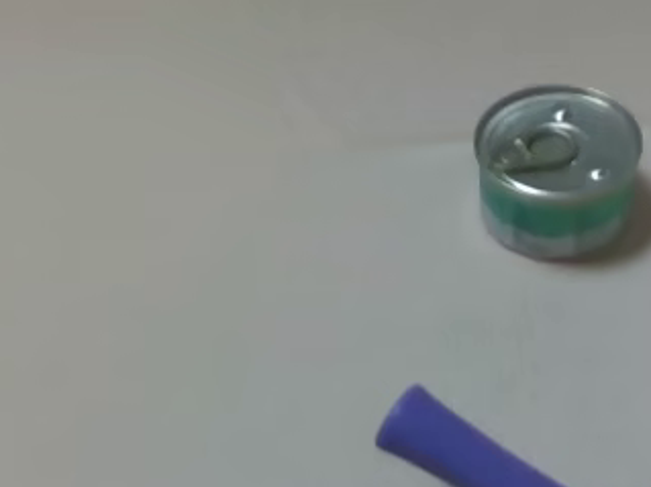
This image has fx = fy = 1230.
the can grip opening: 0.06 m.
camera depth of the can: 0.48 m.
